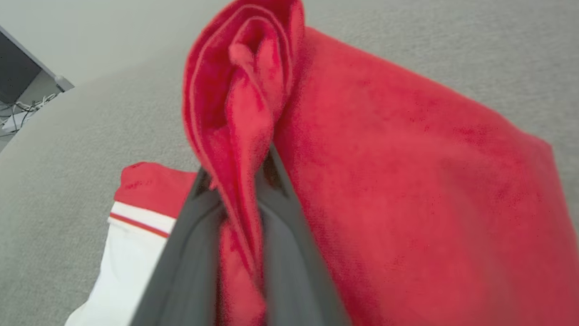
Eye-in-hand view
Prompt: What's the depth of the spot at pixel [137, 41] in this frame? (Unit: centimeters) Number only.
Response: 81.0

Prompt: What's the depth of the spot at pixel [371, 45] in this frame? (Unit: centimeters) Number only.
Response: 27.6

Prompt: What's the depth of the spot at pixel [113, 60] in this frame? (Unit: centimeters) Number only.
Response: 87.9

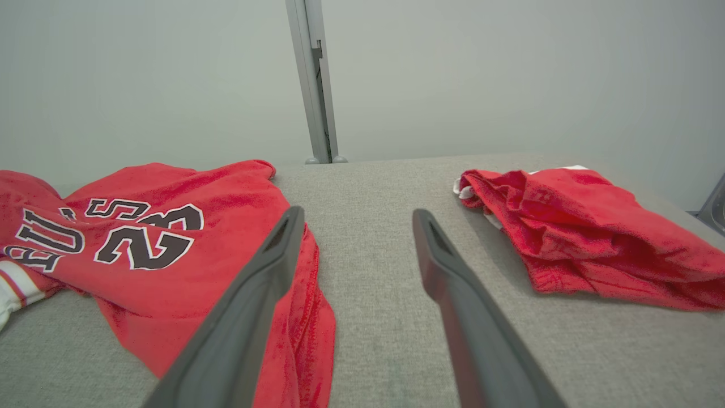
Prompt: What's the depth of the garment located at [170, 237] in this frame? (Unit: centimeters) Number only.
Response: 24.2

Prompt: What's the depth of the spot at pixel [160, 135] in this frame? (Unit: centimeters) Number only.
Response: 67.7

Prompt: What's the depth of the spot at pixel [107, 314] in this frame? (Unit: centimeters) Number only.
Response: 18.2

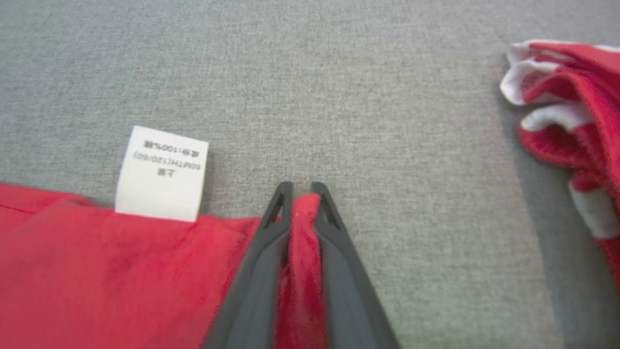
Prompt: What's the depth of the white care label located at [160, 173] in this frame? (Unit: centimeters) Number only.
Response: 8.6

Prompt: What's the depth of the spot at pixel [190, 65] in this frame? (Unit: centimeters) Number only.
Response: 12.9

Prompt: What's the depth of the spot at pixel [171, 153] in this frame? (Unit: centimeters) Number only.
Response: 8.9

